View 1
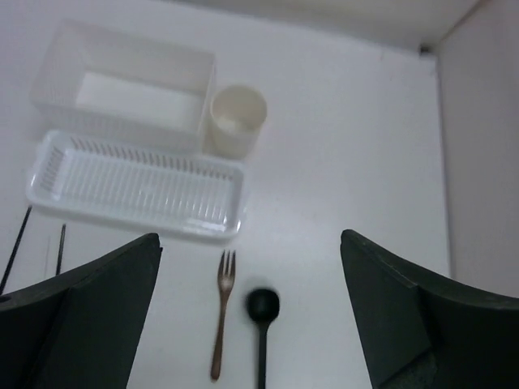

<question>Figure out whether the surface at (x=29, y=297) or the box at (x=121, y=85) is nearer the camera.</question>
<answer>The surface at (x=29, y=297).</answer>
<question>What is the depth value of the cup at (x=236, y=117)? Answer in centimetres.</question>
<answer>47 centimeters.</answer>
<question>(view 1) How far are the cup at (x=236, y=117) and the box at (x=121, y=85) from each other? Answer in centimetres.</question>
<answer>18 centimeters.</answer>
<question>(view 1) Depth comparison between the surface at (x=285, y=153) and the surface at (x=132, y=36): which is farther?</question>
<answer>The surface at (x=285, y=153).</answer>
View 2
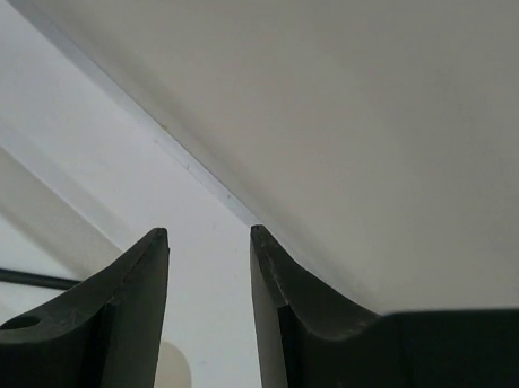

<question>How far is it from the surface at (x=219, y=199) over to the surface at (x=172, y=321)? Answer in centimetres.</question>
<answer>16 centimeters.</answer>
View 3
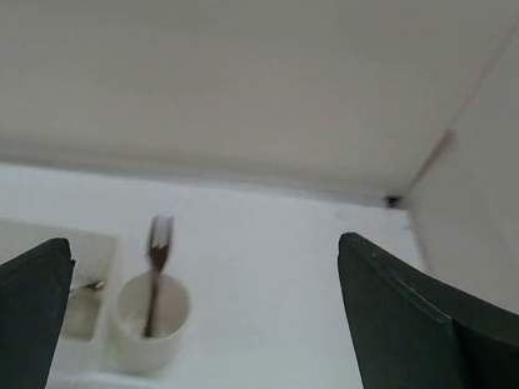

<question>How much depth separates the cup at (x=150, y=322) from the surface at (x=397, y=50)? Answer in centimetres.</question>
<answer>8 centimeters.</answer>
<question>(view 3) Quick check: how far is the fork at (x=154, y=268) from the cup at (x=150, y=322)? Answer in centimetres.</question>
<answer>6 centimeters.</answer>
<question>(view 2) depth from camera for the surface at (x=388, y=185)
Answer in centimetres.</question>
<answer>47 centimeters.</answer>
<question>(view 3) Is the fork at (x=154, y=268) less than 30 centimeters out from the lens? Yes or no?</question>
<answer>No.</answer>
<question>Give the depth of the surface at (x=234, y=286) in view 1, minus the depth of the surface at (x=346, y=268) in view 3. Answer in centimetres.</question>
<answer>30 centimeters.</answer>
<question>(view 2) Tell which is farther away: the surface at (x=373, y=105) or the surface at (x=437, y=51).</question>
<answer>The surface at (x=373, y=105).</answer>
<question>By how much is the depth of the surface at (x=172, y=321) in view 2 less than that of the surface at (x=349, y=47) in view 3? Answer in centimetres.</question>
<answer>11 centimeters.</answer>
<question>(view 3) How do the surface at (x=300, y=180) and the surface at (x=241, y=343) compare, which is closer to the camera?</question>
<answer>The surface at (x=241, y=343).</answer>
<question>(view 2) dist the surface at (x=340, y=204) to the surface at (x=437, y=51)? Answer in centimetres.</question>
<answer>23 centimeters.</answer>
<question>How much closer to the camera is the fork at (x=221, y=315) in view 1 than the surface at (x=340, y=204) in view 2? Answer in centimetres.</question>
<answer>11 centimeters.</answer>
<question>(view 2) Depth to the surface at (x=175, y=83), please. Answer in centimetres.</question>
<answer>46 centimeters.</answer>
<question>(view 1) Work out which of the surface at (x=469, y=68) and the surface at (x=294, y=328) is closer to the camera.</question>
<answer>The surface at (x=294, y=328).</answer>
